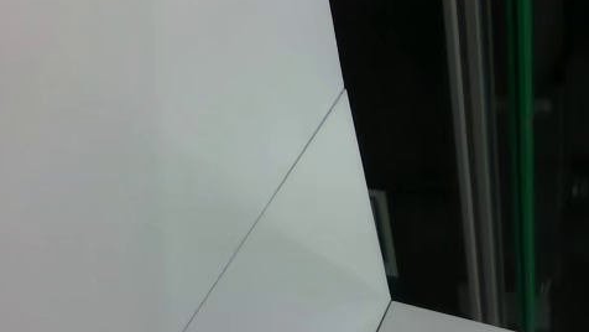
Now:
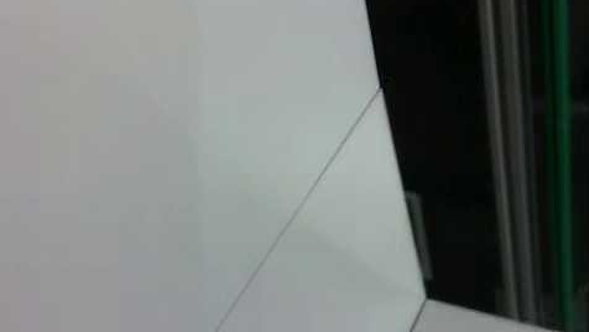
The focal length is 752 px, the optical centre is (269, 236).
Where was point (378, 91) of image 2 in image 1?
[342, 90]
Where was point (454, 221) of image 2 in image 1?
[419, 218]
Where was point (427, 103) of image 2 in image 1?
[392, 101]
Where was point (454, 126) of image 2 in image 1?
[419, 125]
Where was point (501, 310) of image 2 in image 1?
[465, 308]
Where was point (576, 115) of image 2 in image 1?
[538, 114]
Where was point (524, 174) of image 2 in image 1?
[487, 172]
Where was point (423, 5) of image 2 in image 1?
[389, 3]
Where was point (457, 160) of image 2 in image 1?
[422, 158]
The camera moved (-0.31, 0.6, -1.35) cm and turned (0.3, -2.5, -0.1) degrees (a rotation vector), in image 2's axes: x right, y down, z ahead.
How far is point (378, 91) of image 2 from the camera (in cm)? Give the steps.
In image 1: (342, 90)
Lens distortion: small
Without the rotation = (342, 90) rotated by (-0.3, 2.5, 0.1) degrees = (375, 93)
Disparity in x = 375 - 378 = -3 px, too small to triangulate
Estimated depth ≈ 89.3 cm
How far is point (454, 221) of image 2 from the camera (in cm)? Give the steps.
In image 1: (419, 218)
Lens distortion: small
Without the rotation = (419, 218) rotated by (-0.3, 2.5, 0.1) degrees = (453, 222)
Disparity in x = 453 - 454 = -1 px, too small to triangulate
Estimated depth ≈ 253.2 cm
